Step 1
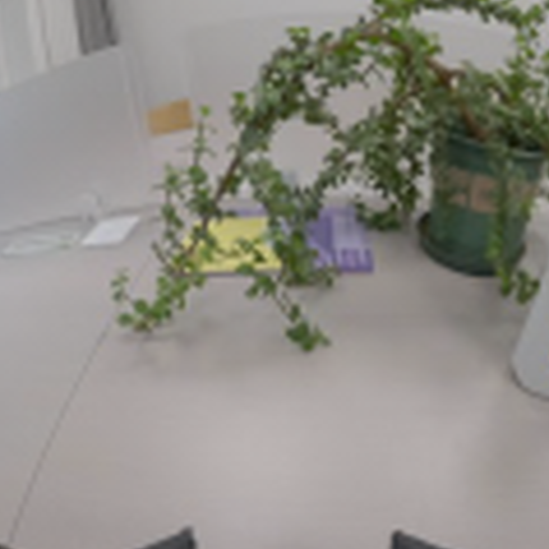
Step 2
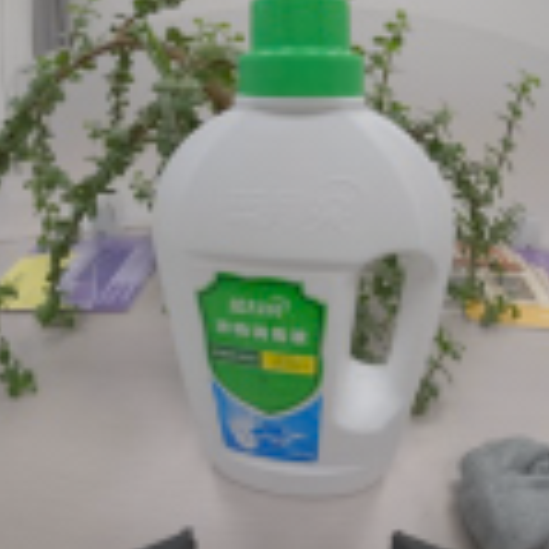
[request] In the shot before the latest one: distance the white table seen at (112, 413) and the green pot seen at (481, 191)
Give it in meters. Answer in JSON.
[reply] {"result_m": 0.44}
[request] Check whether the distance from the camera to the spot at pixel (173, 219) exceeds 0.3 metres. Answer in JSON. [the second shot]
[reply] {"result": false}
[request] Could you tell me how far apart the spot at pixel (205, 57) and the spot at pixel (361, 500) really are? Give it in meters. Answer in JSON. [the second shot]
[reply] {"result_m": 0.34}
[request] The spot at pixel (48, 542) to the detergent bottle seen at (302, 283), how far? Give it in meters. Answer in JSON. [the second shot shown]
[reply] {"result_m": 0.23}
